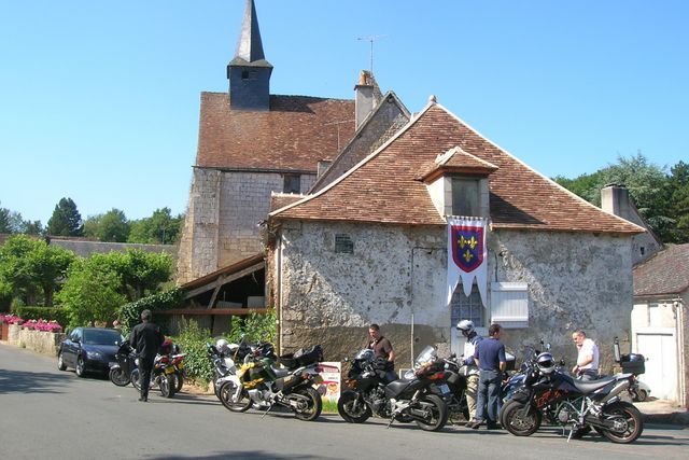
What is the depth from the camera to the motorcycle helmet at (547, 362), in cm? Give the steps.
Edge pixels: (546, 351), (546, 373)
Real size across the view ≈ 33.6 cm
Size in pixels = 373 - 351 = 22 px
Focal length ≈ 710 px
Depth = focal length · real size / size in pixels = 710 · 33.6 / 22 = 1084.4 cm
